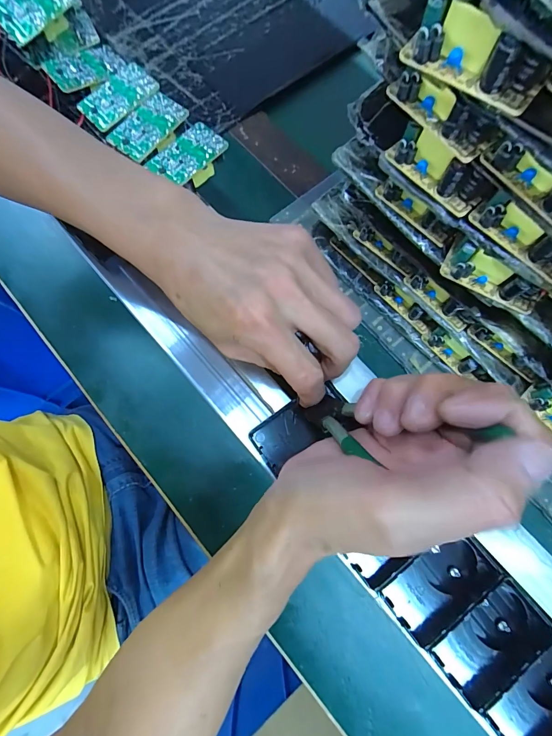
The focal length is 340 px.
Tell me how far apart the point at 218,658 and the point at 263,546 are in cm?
7.1

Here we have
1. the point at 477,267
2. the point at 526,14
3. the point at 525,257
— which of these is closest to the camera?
the point at 526,14

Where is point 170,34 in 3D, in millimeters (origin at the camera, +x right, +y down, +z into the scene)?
(-126, -396, 424)

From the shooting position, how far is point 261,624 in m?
0.172

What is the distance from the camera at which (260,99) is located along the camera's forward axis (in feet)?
1.327

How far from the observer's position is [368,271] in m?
0.325

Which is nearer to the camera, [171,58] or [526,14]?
[526,14]

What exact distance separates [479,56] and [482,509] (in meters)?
0.192

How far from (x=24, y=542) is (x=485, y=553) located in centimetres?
38.8

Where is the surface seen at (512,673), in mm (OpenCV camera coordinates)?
(143, 186, 202)

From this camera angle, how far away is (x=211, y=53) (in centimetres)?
41.6

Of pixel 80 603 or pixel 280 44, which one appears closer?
pixel 80 603

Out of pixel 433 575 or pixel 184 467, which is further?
pixel 184 467

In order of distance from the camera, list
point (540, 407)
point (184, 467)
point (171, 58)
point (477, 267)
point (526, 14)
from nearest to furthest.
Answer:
point (526, 14) → point (477, 267) → point (540, 407) → point (184, 467) → point (171, 58)

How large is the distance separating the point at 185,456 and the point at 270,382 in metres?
0.116

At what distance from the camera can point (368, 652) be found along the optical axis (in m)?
0.268

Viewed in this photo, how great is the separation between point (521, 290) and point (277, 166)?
0.927 ft

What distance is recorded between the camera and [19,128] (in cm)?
21.0

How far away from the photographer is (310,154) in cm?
38.8

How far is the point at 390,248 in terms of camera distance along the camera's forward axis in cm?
30.2

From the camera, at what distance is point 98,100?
11.67 inches

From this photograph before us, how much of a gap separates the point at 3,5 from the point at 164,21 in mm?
207

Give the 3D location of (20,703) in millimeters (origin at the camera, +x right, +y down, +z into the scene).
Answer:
(-236, 311, 302)
